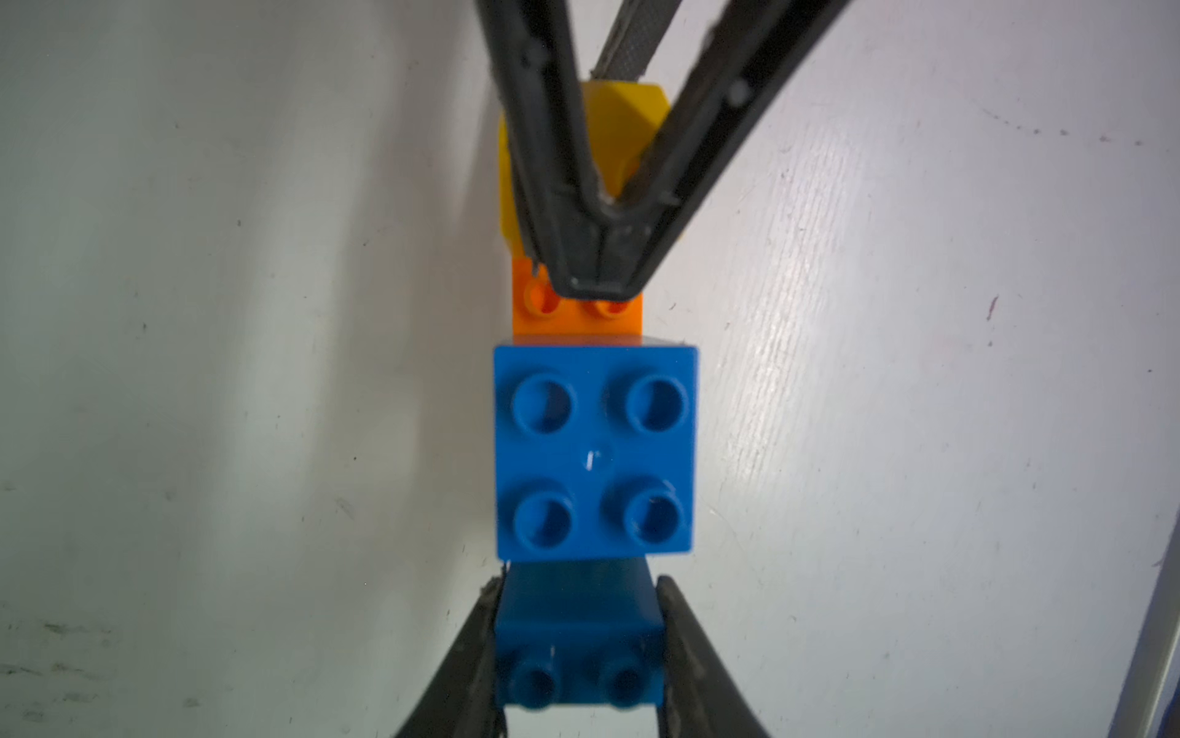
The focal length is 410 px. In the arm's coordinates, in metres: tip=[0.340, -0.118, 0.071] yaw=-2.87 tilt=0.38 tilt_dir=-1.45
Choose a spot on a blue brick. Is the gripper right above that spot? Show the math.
Blue brick: at (577, 644)
Going straight down, the gripper lands at: (582, 598)
Offset right in the picture ≈ -0.003 m
Offset up in the picture ≈ 0.006 m (as if seen from straight overhead; perspective puts the point's pixel below the landing spot)
Picture right, in the arm's axes = (cos(yaw), sin(yaw)) = (cos(-2.87), sin(-2.87)) = (-0.963, -0.268)
Picture up, in the arm's axes = (-sin(yaw), cos(yaw)) = (0.268, -0.963)
Move = offset right * picture right + offset up * picture up = -0.003 * (-0.963, -0.268) + 0.006 * (0.268, -0.963) = (0.004, -0.005) m
New position = tip + move = (0.340, -0.118) + (0.004, -0.005) = (0.344, -0.123) m
Length of the move = sqrt(0.004^2 + (-0.005)^2) = 0.006 m
Lined up (within 0.02 m)? 0.006 < 0.02, so yes
